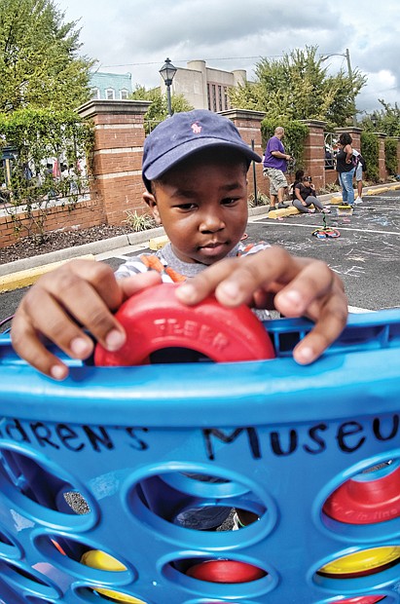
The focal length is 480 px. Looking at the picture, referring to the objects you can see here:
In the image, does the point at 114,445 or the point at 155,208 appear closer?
the point at 114,445

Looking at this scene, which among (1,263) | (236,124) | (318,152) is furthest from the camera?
(318,152)

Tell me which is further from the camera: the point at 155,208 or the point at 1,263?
the point at 1,263

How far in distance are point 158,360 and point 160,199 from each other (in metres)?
0.66

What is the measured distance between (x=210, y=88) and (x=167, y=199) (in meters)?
72.9

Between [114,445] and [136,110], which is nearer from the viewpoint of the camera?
[114,445]

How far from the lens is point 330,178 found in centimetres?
1772

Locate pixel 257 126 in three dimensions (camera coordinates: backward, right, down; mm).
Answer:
(-13227, 1591, -4867)

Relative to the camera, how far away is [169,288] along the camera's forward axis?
67 centimetres

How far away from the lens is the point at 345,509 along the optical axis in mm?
724

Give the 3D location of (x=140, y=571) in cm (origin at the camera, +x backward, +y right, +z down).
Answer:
(-78, -10, 44)

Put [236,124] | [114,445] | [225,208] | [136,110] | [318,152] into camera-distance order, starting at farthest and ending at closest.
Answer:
[318,152]
[236,124]
[136,110]
[225,208]
[114,445]

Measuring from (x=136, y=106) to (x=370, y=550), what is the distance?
9.87 m

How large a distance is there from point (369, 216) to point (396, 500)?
33.3ft

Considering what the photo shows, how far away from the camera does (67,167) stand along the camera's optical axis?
8570 millimetres

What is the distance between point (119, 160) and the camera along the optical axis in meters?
9.26

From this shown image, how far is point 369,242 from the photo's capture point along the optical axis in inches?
286

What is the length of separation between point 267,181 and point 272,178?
1.99 m

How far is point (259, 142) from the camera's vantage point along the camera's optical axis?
13.3 meters

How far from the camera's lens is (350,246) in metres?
6.96

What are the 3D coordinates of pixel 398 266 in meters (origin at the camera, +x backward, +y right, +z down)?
(-5.70, 2.37, -0.42)

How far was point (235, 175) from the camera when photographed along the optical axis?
1351 mm

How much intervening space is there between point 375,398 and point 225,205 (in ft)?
2.84
